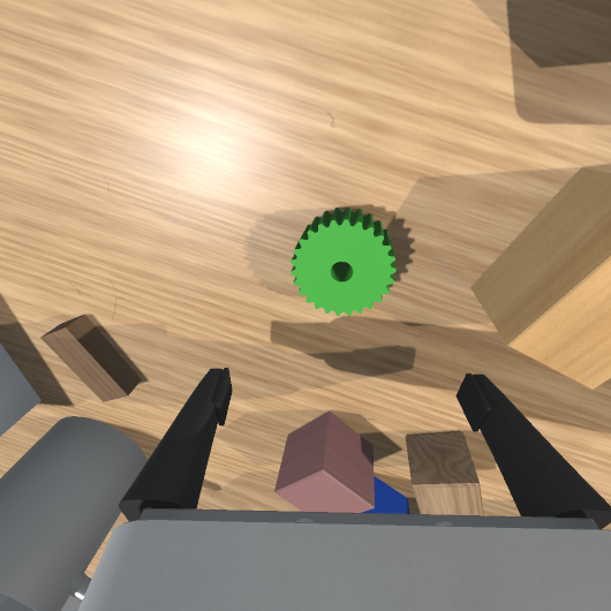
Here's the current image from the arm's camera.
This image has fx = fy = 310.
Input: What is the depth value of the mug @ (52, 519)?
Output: 0.174 metres.
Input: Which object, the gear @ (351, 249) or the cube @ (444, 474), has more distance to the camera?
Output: The cube.
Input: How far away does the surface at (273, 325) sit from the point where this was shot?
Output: 0.152 metres.
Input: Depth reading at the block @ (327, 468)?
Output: 0.149 metres.
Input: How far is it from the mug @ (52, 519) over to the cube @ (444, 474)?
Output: 0.215 metres.
